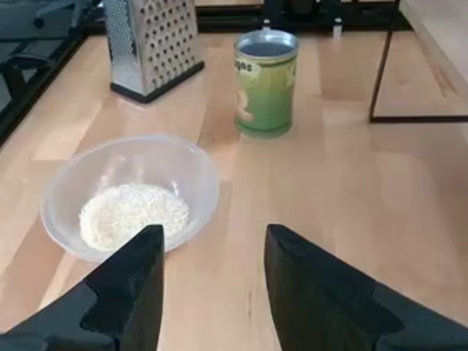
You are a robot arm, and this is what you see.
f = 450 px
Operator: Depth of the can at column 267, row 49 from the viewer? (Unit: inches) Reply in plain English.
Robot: The distance from the camera to the can at column 267, row 49 is 18.8 in.
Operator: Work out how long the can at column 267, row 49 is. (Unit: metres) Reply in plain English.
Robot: The longest visible dimension of the can at column 267, row 49 is 0.118 m.
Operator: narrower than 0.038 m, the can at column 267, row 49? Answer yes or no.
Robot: no
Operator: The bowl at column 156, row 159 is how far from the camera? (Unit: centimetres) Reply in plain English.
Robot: Seen from the camera, the bowl at column 156, row 159 lies at a depth of 45.1 cm.
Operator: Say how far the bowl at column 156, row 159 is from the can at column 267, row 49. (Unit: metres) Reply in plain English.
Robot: The vector from the bowl at column 156, row 159 to the can at column 267, row 49 has a length of 0.168 m.
